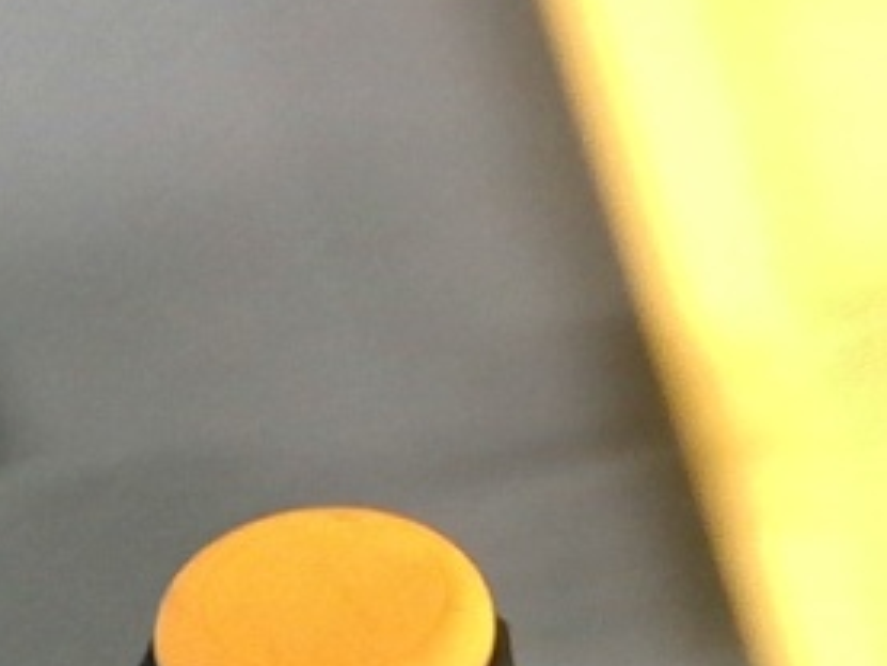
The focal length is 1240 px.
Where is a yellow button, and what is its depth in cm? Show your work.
Position in the image: (331, 625)
Edges: (155, 630), (494, 630)
Size in the image = 494 - 155 = 339 px
True size ~ 3.6 cm
Distance = focal length * true size / size in the image = 1240 * 3.6 / 339 = 13.2 cm
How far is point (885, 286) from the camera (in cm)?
23.5
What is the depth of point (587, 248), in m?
0.236
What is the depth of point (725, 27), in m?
0.218
